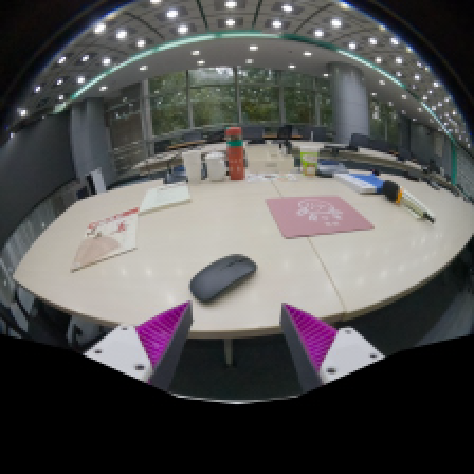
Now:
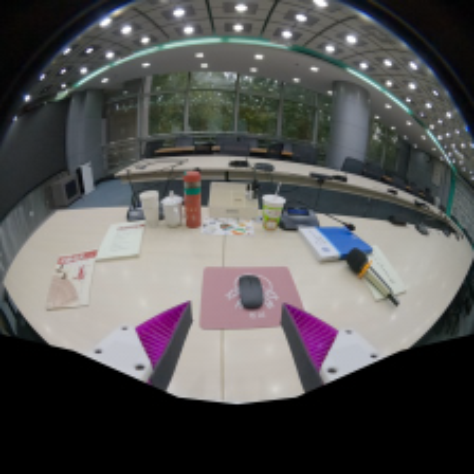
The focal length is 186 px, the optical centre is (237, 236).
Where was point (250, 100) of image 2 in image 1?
[248, 93]
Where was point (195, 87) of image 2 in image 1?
[194, 85]
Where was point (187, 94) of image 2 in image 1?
[188, 91]
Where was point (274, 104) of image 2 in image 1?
[272, 94]
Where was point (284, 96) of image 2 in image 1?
[283, 84]
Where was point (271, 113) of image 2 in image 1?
[271, 103]
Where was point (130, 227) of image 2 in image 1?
[171, 187]
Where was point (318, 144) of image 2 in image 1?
[323, 125]
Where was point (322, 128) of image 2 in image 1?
[323, 112]
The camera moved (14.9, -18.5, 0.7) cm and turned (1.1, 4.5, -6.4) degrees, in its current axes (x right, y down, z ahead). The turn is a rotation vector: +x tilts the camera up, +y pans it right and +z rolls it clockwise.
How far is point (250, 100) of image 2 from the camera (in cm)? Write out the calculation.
In image 1: (248, 93)
Lens distortion: too large to triangulate
Estimated depth ≈ 425.7 cm
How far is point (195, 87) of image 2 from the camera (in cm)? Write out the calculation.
In image 1: (194, 85)
Lens distortion: too large to triangulate
Estimated depth ≈ 382.3 cm
